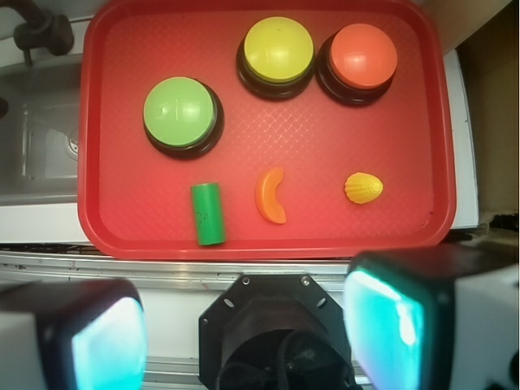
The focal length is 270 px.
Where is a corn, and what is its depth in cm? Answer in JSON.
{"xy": [362, 188], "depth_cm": 26.6}
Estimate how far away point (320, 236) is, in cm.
28.9
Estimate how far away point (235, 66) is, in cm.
29.3
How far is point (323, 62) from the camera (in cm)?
27.5
